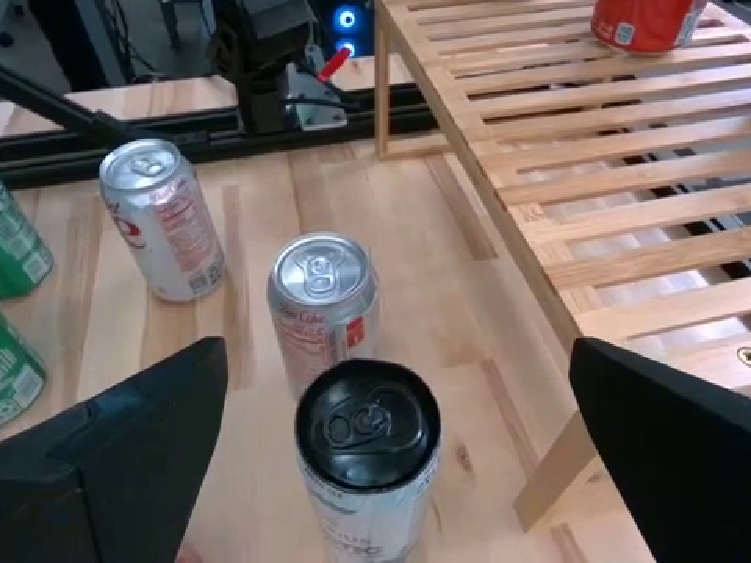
[request] Which way is the silver can at (323,313) from the gripper, left or right?
[reply] left
[request] How far should the end effector advance along its axis to be level with the silver can at (323,313) (centimetres)? Leave out the unit.
[reply] 15.3
[request] What movement along the gripper's own three axes takes its tips to the black-topped can at (368,446) (centimetres)? Leave out the unit. Positive means left and up and forward.
[reply] 1.0, -6.6, 5.5
